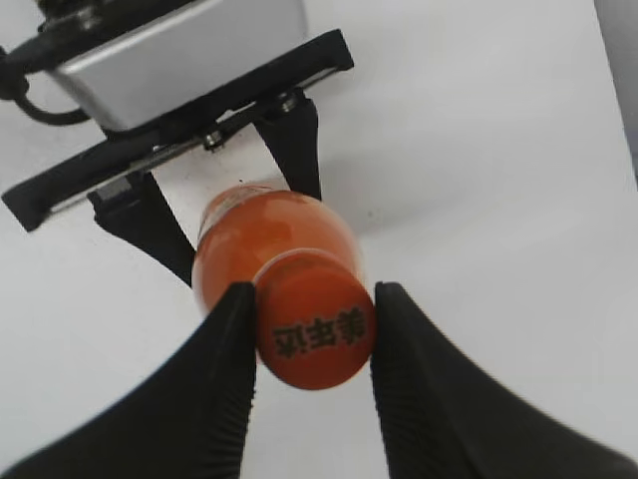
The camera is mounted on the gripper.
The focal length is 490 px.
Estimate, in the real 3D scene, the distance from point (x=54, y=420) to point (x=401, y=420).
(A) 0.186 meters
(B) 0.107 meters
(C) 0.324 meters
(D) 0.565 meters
C
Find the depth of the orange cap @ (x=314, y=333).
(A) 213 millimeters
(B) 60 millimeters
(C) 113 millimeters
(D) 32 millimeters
C
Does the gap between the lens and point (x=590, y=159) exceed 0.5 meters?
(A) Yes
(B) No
B
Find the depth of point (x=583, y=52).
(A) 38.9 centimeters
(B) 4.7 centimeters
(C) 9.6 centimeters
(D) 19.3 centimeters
A
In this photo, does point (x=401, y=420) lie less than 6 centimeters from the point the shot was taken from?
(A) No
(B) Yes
A
